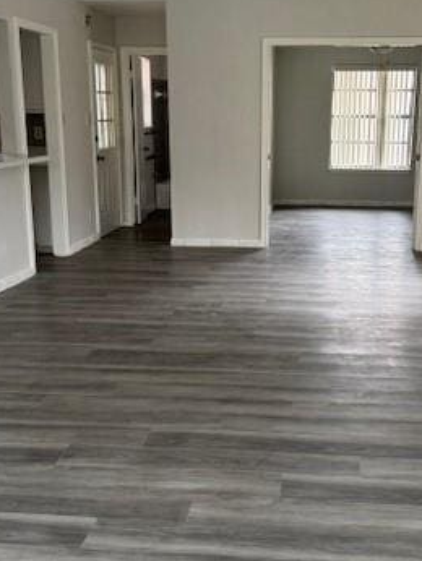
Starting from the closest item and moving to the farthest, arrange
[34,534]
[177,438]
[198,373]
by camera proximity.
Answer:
1. [34,534]
2. [177,438]
3. [198,373]

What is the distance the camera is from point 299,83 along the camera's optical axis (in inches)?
412

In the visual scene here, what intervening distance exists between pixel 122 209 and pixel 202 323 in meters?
4.25

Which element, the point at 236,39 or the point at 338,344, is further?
the point at 236,39

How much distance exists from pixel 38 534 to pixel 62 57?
532 cm

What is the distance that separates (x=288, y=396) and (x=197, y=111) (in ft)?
14.2

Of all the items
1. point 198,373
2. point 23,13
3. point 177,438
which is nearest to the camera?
point 177,438

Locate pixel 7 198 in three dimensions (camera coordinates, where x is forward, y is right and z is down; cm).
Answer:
(579, -168, -68)

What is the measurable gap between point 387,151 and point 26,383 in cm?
807

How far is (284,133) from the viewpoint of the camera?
10.7 meters

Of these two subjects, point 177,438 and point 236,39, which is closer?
point 177,438

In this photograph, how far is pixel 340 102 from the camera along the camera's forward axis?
1044 cm

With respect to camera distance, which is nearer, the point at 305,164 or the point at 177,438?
the point at 177,438

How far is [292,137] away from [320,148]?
0.47 m

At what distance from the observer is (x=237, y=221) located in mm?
7353

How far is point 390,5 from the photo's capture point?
6.56 meters

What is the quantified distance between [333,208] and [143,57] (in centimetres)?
371

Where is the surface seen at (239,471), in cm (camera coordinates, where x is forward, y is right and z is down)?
(284, 12, 79)

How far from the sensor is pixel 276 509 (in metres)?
2.57

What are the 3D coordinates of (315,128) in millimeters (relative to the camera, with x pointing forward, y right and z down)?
(10559, 1649, -2390)

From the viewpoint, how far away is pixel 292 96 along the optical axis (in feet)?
34.5

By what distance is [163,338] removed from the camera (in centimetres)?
452

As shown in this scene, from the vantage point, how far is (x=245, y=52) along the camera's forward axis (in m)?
6.90
